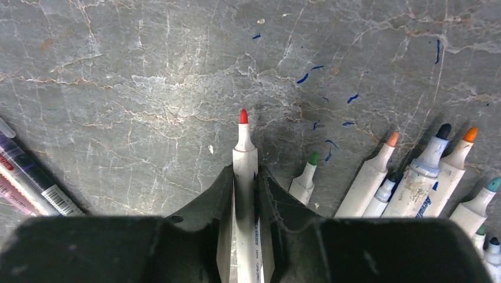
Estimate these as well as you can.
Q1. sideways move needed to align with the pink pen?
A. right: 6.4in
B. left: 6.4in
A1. B. left: 6.4in

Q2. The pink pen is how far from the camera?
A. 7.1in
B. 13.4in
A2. A. 7.1in

